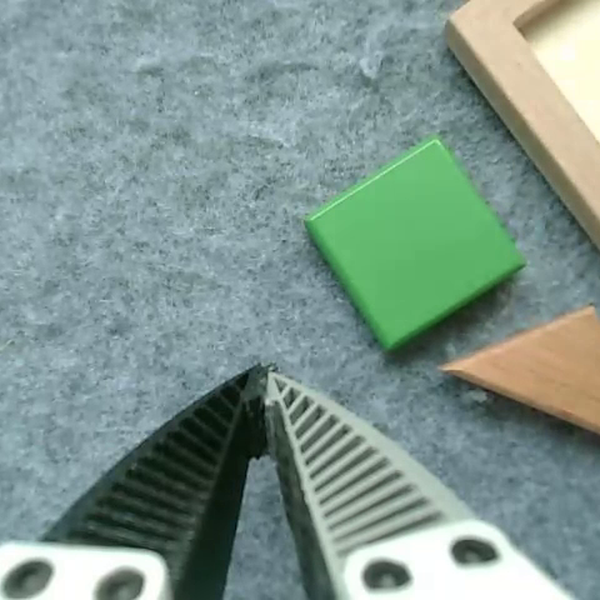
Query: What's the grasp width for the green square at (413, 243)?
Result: I'd say 0.035m.
